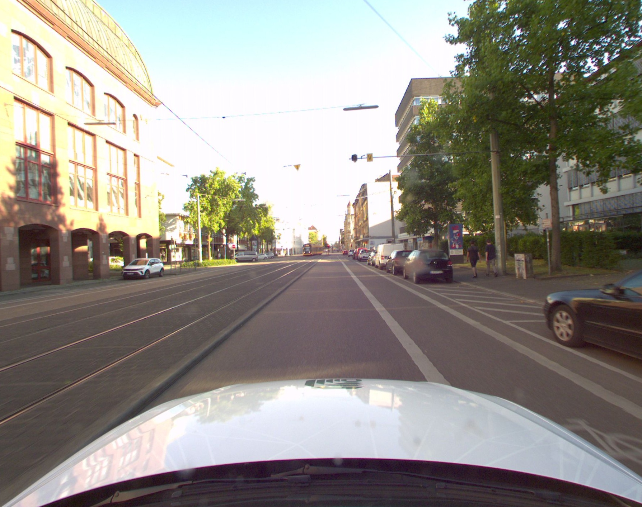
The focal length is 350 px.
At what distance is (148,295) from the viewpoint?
14.5m

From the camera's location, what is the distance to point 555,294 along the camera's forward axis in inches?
223

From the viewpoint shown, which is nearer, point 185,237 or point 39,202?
point 39,202

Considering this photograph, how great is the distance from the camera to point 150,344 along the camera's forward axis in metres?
6.32

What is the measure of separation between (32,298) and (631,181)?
4018 cm

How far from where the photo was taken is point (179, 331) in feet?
23.7

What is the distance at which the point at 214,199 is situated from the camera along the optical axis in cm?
5651

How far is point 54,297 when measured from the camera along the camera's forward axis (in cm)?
1807

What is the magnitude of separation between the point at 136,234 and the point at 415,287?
25.6 metres

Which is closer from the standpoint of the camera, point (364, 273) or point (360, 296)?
point (360, 296)

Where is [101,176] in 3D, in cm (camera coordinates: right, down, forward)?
(-1611, -562, 2583)

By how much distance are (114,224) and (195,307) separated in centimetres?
2095

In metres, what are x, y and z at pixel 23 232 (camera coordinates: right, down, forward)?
(-18.80, -1.30, 22.48)

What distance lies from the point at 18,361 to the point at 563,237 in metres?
20.7

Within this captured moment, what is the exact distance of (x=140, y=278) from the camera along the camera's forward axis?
2667cm

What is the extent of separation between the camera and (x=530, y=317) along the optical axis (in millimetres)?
7544

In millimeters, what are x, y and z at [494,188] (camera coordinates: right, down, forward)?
(8073, -2983, 15933)

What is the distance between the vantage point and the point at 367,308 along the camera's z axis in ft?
30.8

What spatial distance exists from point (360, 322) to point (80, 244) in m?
28.2

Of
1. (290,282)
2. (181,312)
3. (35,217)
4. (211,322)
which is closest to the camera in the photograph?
(211,322)

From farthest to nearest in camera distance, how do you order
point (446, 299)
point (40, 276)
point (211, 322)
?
point (40, 276), point (446, 299), point (211, 322)

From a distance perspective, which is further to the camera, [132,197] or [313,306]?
[132,197]

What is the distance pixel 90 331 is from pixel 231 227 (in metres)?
69.5
